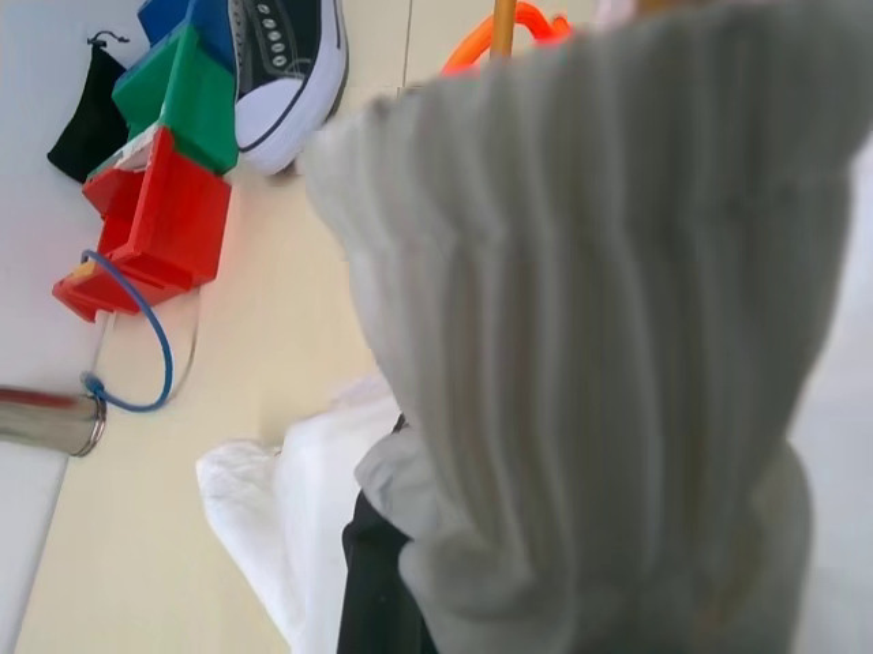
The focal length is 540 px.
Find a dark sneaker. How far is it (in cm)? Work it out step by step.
Position in the image: (289, 41)
Opposite edges: (237, 87), (344, 82)
Size in pixels = sqrt((344 - 237)**2 + (87 - 82)**2) = 107 px
True size ~ 8.4 cm
Distance = focal length * true size / size in pixels = 540 * 8.4 / 107 = 42.4 cm
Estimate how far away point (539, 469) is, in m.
0.067
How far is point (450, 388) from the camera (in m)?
0.074
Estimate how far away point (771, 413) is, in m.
0.074
